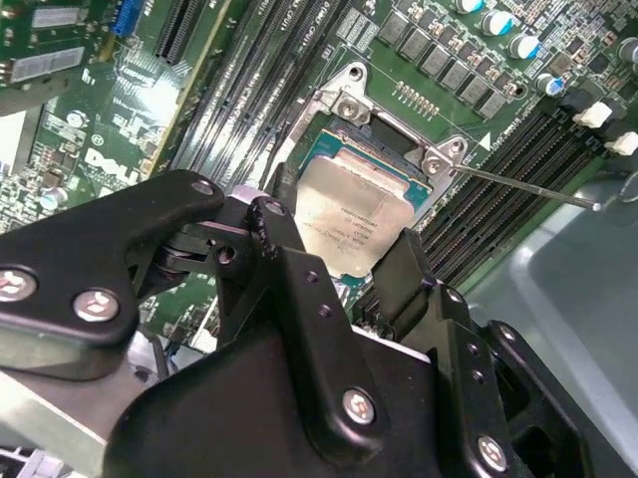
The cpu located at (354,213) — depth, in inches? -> I'd estimate 5.7 inches.
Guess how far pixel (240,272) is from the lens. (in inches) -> Roughly 4.3 inches.
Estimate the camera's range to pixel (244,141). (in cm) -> Close to 17.8 centimetres.
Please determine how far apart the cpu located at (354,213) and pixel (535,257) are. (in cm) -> I'd say 10.9 centimetres.
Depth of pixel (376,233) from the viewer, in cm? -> Around 15.0 centimetres.
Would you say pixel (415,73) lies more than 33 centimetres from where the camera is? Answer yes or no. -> No
